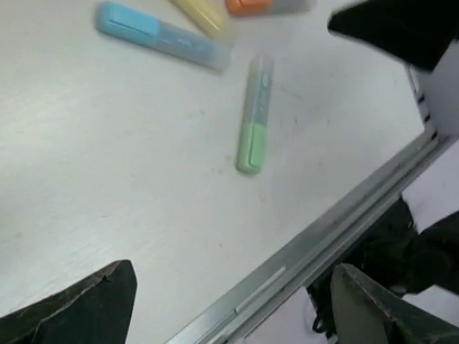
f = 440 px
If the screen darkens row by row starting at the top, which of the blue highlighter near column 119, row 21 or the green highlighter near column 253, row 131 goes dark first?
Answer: The blue highlighter.
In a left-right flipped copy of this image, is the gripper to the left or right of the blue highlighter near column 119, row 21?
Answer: Left.
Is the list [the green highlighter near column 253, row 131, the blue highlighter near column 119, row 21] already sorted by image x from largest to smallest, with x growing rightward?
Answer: Yes.
